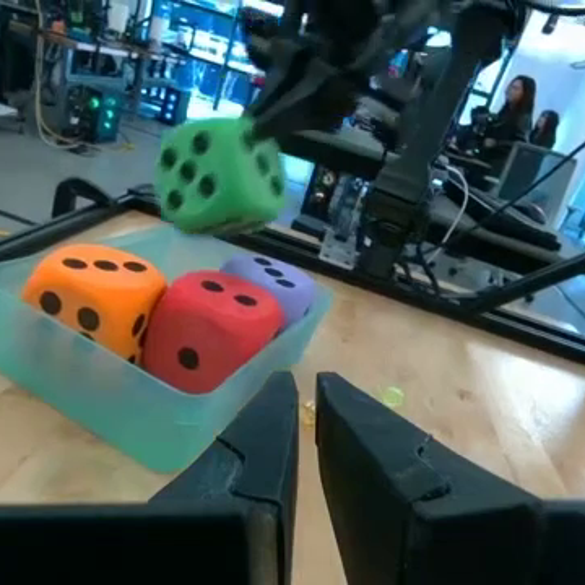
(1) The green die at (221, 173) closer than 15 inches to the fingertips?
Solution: Yes
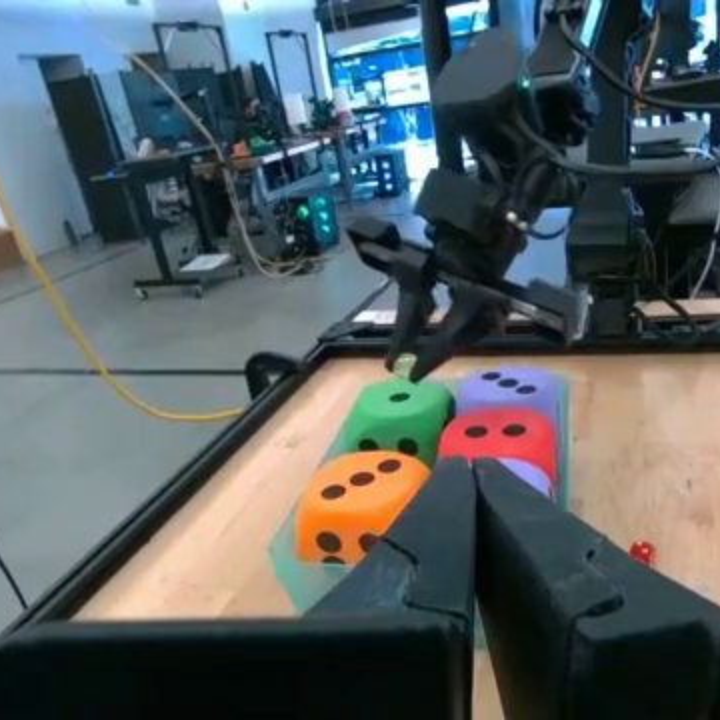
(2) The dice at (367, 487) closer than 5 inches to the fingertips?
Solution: No
